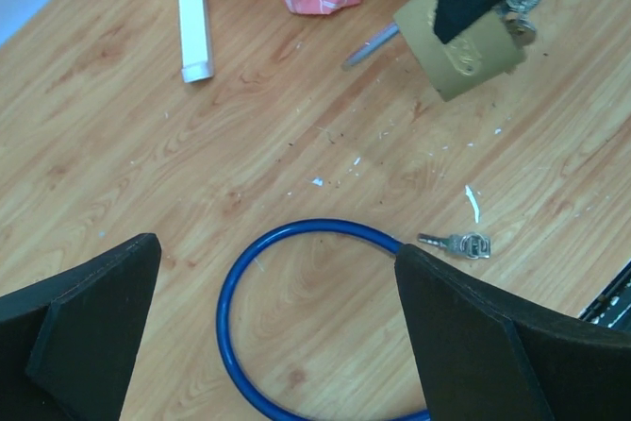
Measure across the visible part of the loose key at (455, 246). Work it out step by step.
Physical size: about 4.5 cm
Endpoints: (432, 246), (490, 246)
Size in the image = 490 - 432 = 58 px
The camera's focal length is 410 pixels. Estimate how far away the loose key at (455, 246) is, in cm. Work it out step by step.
Depth = focal length * physical size / size in the image = 410 * 4.5 / 58 = 31.8 cm
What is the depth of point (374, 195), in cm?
36.8
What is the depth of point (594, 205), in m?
0.321
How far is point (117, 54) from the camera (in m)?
0.503
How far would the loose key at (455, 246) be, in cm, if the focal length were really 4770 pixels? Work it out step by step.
Depth = focal length * physical size / size in the image = 4770 * 4.5 / 58 = 370.1 cm
